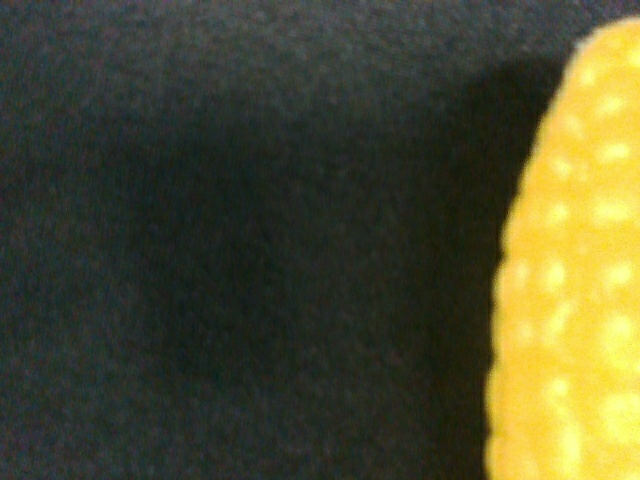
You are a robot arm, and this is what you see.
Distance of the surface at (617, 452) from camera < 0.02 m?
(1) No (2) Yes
1
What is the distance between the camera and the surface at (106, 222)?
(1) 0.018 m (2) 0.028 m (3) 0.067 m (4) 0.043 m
3
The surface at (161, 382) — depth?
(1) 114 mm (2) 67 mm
2
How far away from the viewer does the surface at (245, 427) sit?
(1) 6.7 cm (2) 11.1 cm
1
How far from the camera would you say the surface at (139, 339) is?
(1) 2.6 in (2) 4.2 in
1
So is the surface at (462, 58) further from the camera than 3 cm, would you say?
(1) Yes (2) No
1
